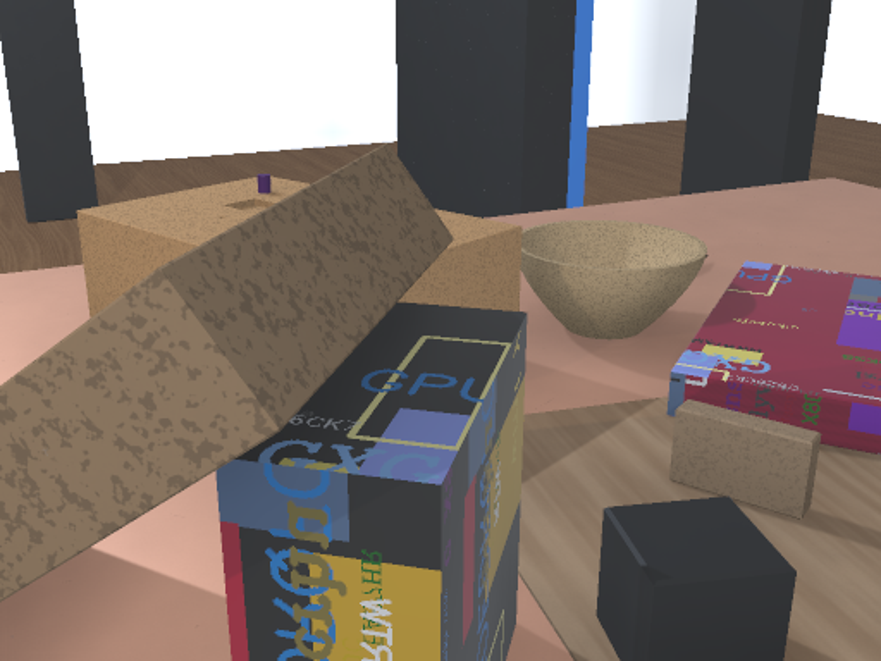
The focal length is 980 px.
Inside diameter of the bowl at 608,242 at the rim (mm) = 98
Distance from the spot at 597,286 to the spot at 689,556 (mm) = 245
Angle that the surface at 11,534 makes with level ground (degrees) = 90
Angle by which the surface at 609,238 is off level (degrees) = 69
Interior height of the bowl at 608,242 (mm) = 45
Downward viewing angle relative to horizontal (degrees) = 20
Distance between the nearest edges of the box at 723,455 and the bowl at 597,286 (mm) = 121
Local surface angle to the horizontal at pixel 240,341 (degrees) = 54
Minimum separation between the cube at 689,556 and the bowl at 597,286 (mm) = 208
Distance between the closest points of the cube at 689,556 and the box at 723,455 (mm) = 66
